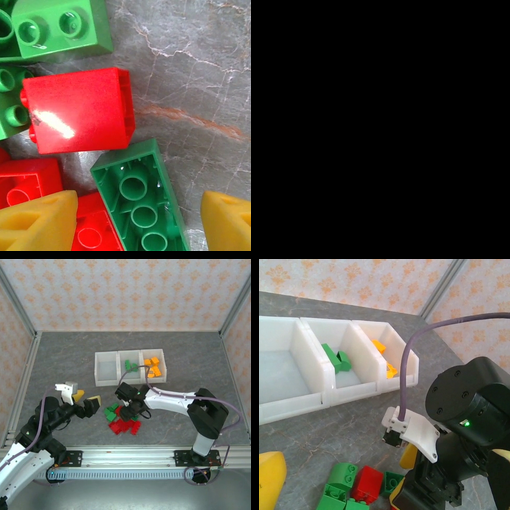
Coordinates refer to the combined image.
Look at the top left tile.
From the image, estimate how long the red brick at (79, 110) really is. I need it in m.

Best guess, 0.045 m.

Find the true width of the red brick at (79, 110). I need it in m.

About 0.031 m, judging by the image.

